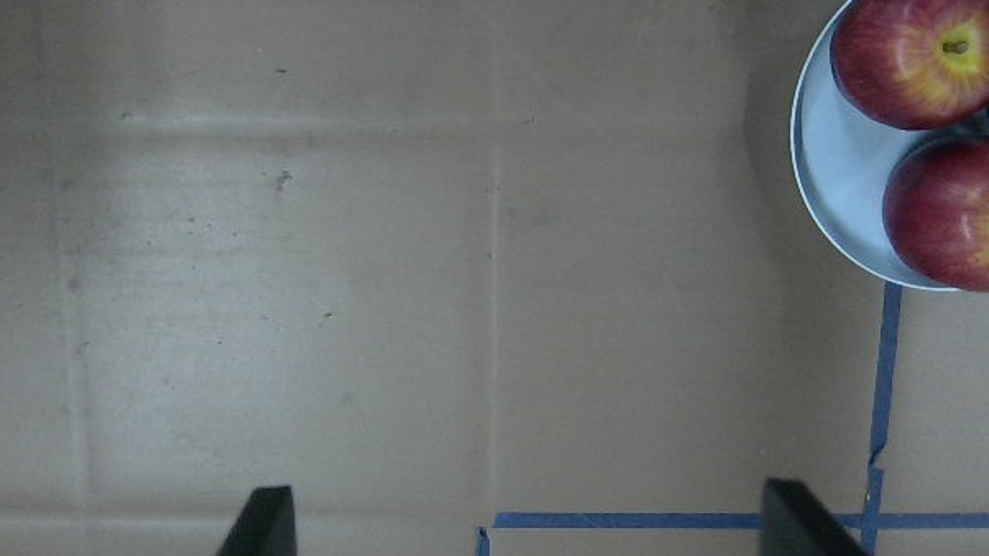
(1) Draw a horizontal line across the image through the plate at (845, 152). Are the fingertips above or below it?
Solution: below
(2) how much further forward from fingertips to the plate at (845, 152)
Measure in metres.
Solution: 0.26m
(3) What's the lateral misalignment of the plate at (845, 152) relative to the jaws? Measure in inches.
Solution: right 8in
